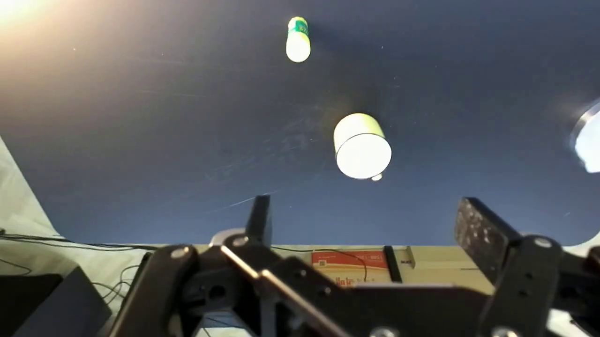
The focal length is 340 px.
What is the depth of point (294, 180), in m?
0.732
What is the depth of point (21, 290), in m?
1.742
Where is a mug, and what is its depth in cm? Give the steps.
Pixel: (358, 123)
Opposite edges: (362, 113), (362, 179)
Span in pixels = 179 - 113 = 66 px
True span ≈ 12.1 cm
Distance from the camera = focal length * true span / span in pixels = 340 * 12.1 / 66 = 62.3 cm
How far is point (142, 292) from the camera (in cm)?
9.1
